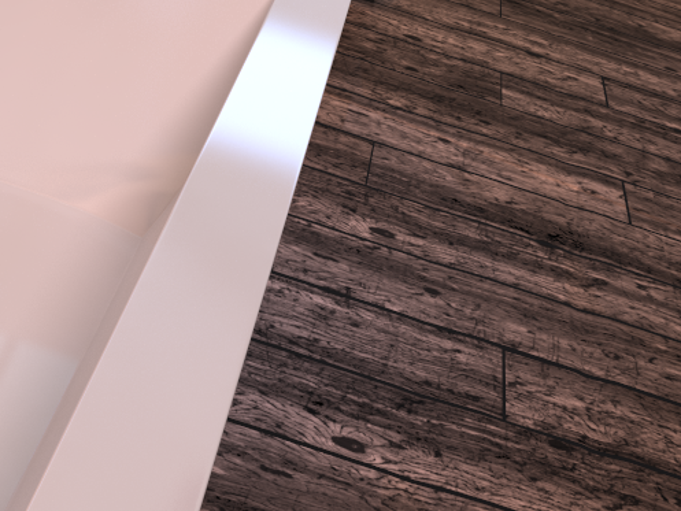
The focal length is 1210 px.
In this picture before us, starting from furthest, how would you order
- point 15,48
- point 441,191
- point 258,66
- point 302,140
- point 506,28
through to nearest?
1. point 506,28
2. point 441,191
3. point 15,48
4. point 258,66
5. point 302,140

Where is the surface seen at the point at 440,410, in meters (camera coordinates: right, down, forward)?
(0.16, 0.25, 2.02)

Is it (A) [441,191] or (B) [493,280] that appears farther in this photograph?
(A) [441,191]

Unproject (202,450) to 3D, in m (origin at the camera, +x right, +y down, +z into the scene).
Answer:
(-0.09, 0.13, 0.78)

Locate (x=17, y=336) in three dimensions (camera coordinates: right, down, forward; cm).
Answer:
(-37, 9, 137)

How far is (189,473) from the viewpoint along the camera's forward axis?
76 cm

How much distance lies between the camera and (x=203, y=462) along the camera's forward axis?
774mm

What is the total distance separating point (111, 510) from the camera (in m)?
0.72

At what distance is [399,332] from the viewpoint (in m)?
2.16

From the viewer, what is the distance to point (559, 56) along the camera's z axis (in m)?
3.51

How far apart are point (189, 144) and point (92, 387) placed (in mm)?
829

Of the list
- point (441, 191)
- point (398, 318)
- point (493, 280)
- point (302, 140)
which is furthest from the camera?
point (441, 191)

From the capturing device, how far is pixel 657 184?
300cm

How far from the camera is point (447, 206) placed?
2578 millimetres

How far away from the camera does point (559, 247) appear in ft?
8.50

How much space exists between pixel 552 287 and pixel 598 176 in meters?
0.58

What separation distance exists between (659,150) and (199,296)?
2.46m

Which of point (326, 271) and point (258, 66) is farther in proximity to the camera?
point (326, 271)

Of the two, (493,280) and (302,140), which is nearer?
(302,140)

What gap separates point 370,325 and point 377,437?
28 cm

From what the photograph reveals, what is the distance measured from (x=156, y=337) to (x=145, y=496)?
5.8 inches

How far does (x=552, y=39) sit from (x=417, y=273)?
1.52 metres

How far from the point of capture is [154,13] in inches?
60.0
